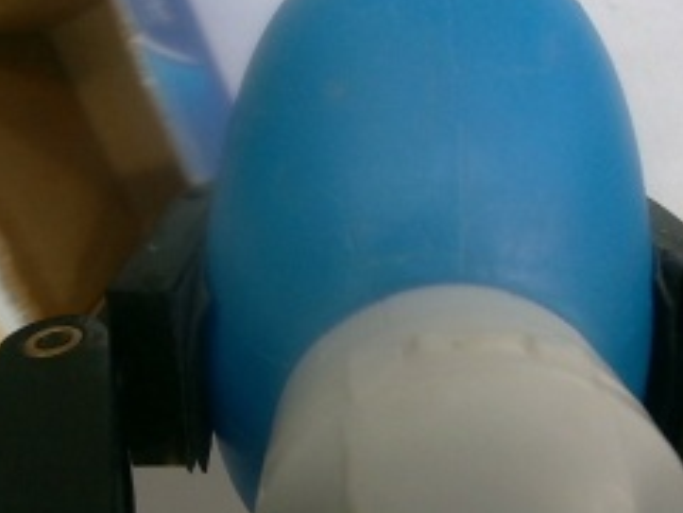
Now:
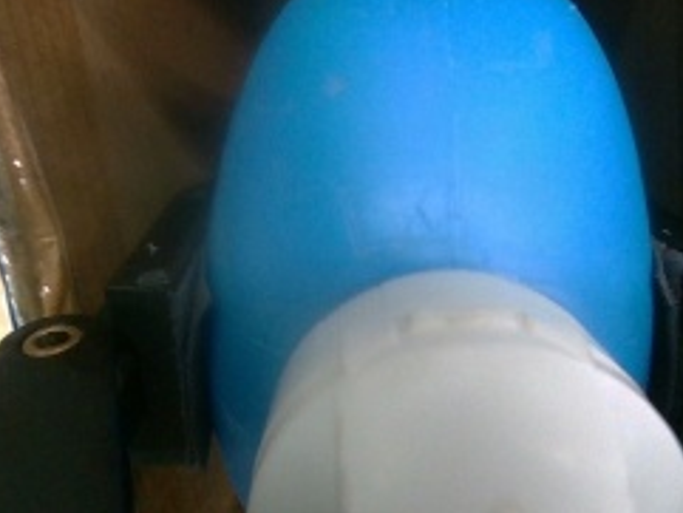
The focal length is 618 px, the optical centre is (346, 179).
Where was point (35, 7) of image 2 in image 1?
out of view
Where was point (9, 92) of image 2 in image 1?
out of view
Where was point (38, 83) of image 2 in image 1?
out of view
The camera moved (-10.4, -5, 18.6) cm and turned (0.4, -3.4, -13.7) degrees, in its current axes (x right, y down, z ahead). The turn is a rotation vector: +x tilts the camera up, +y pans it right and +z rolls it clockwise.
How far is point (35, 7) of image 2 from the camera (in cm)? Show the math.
In image 1: out of view, so can't triangulate
Estimated depth ≈ 8.4 cm
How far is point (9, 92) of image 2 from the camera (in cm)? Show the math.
In image 1: out of view, so can't triangulate
Estimated depth ≈ 7.7 cm
